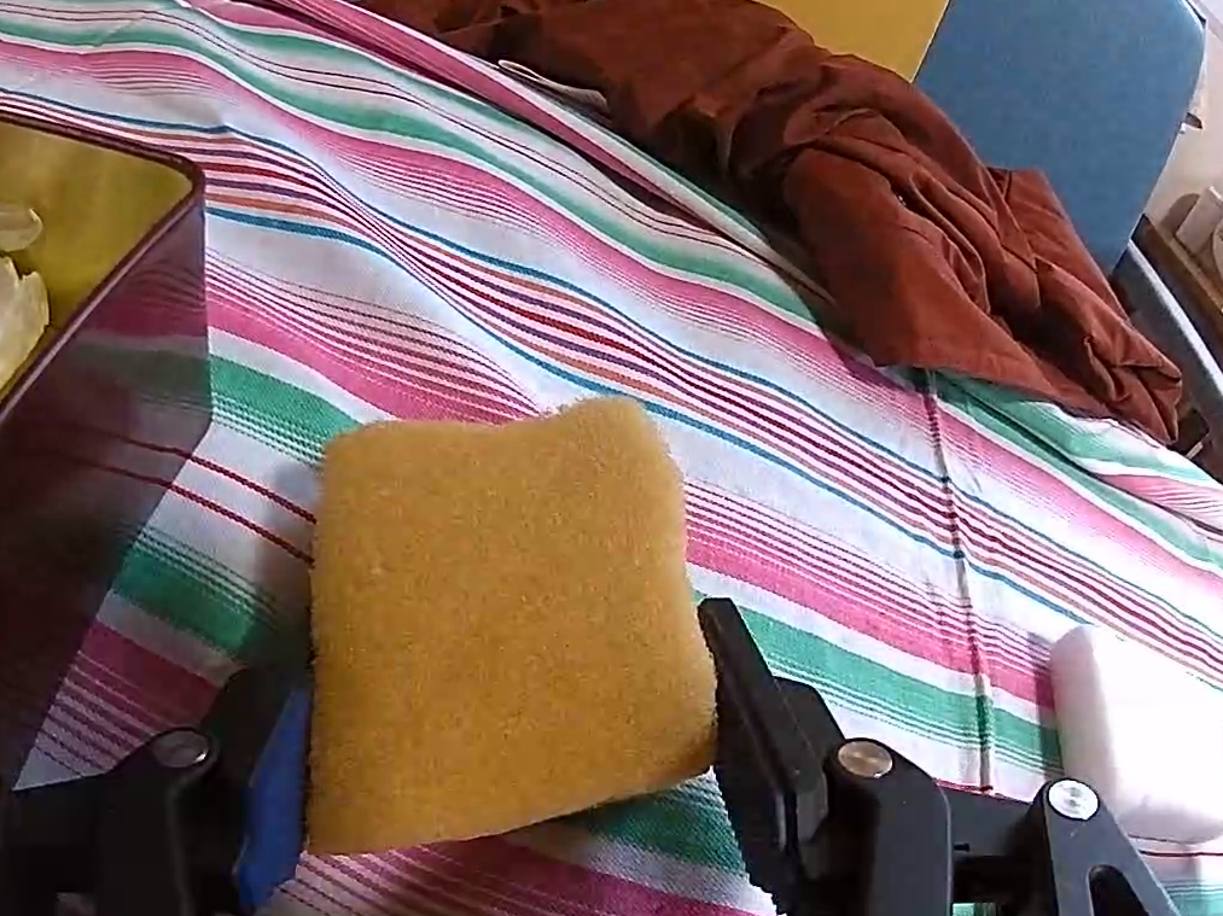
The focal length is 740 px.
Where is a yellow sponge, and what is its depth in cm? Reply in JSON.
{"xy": [494, 610], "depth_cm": 10.0}
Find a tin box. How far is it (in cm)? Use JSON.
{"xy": [95, 320], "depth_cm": 8.6}
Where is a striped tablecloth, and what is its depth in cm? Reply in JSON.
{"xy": [530, 296], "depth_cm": 19.9}
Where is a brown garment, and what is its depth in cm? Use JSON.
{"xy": [868, 199], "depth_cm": 22.6}
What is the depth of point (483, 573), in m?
0.103
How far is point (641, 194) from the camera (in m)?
0.263
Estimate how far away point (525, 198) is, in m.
0.233
